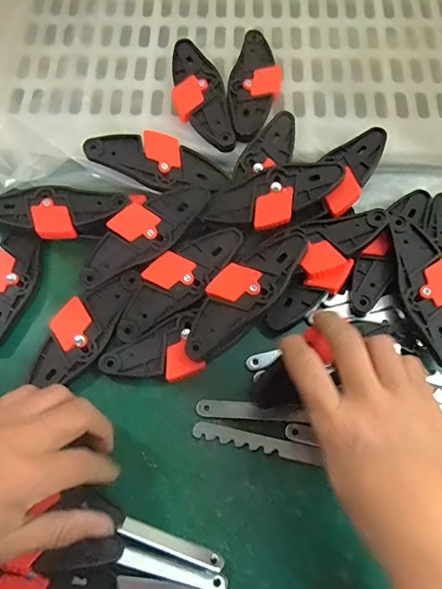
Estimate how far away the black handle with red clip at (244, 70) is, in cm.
42.3
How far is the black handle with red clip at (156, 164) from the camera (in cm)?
39.4
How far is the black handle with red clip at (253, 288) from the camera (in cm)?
35.6
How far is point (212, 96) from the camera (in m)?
0.412
